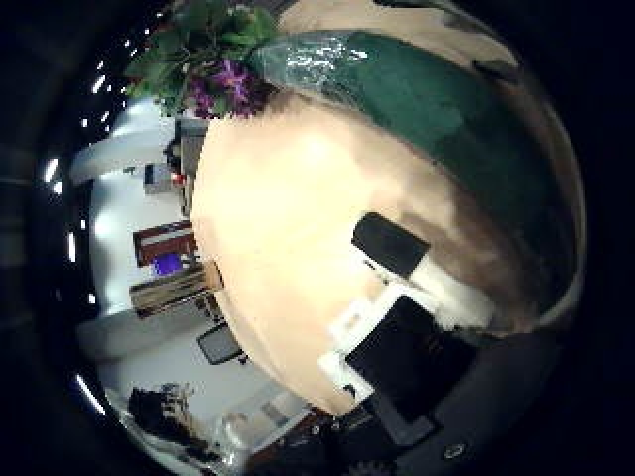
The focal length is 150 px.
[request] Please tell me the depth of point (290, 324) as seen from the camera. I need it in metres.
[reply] 0.191
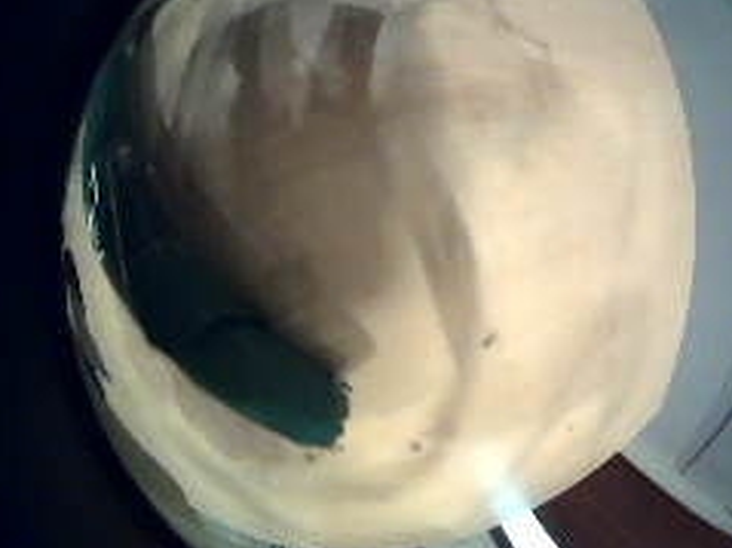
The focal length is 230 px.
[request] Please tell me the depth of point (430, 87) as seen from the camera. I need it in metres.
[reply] 0.061
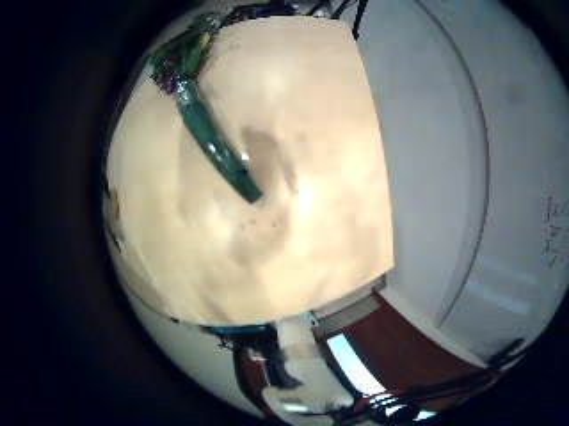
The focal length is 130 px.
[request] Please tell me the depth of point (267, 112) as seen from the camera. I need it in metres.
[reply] 0.197
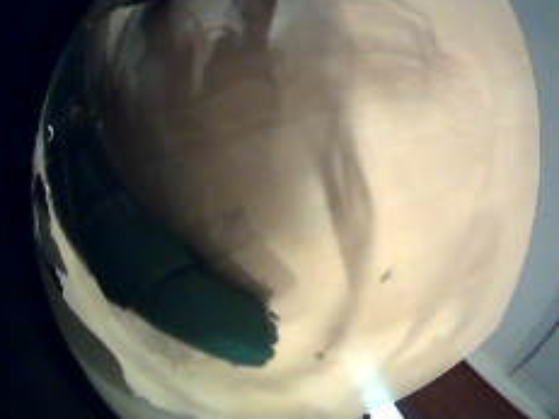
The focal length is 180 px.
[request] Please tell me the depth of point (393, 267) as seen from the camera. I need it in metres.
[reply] 0.079
